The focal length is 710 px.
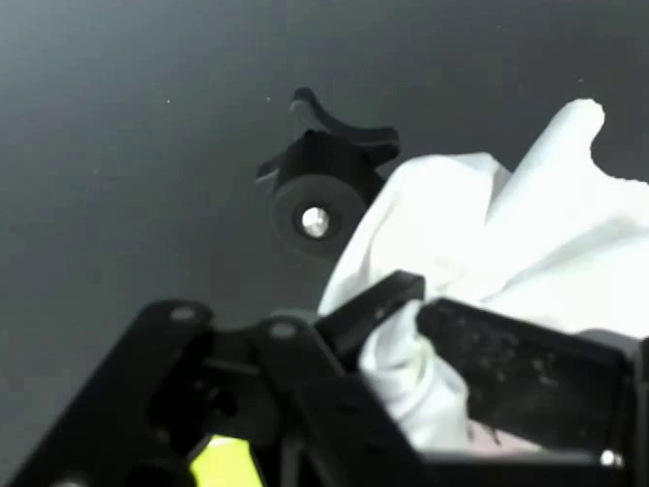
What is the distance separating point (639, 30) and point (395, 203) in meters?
0.273

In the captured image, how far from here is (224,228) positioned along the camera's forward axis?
1.510 ft

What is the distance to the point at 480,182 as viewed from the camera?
0.172 meters

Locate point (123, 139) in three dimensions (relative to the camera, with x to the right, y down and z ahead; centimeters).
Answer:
(-12.5, -6.5, 43.1)

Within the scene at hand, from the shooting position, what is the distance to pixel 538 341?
0.413 ft

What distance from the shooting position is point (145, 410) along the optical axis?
10.0cm

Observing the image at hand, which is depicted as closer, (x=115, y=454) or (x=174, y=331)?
(x=115, y=454)

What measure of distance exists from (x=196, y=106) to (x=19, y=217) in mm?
154

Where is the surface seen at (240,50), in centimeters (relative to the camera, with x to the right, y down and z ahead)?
(-4.8, -11.0, 39.7)

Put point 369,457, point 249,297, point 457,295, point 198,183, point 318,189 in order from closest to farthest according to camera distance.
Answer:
1. point 369,457
2. point 457,295
3. point 318,189
4. point 198,183
5. point 249,297

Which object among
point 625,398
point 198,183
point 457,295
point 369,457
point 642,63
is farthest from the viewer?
point 198,183

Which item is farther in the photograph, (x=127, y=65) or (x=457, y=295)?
(x=127, y=65)

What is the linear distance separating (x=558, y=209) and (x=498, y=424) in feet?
0.242

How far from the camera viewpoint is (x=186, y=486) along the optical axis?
0.090 m

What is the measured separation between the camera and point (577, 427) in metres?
0.097

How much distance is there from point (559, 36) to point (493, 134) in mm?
63

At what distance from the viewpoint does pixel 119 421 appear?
0.097 m

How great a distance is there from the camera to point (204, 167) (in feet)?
1.437

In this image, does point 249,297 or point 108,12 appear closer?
point 108,12

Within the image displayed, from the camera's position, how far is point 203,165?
1.435 ft

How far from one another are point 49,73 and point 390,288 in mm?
338

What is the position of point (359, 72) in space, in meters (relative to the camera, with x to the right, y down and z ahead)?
(0.020, -0.096, 0.399)

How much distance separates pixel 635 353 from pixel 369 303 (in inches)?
1.84
